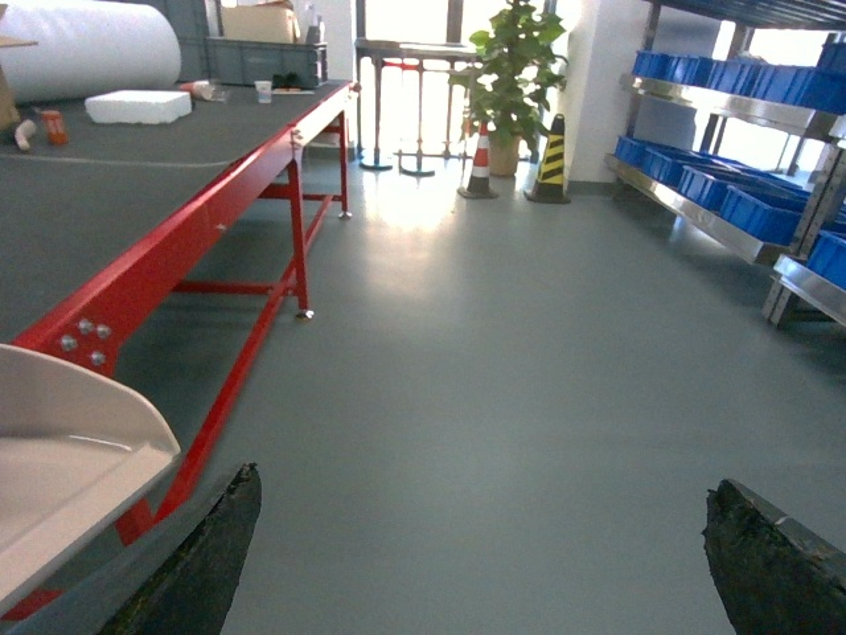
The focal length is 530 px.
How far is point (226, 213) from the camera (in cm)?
119.4
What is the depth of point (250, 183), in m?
1.376
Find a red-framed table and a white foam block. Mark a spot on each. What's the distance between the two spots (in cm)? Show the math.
Red-framed table: at (198, 225), depth ≈ 104.7 cm
White foam block: at (136, 106), depth ≈ 170.2 cm
Gap across the image ≈ 71.8 cm
Depth gap = 170.2 - 104.7 = 65.5 cm
Straight-line distance = √(gap across the image² + depth gap²) = √(71.8² + 65.5²) = 97.2 cm
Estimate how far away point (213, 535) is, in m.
0.082
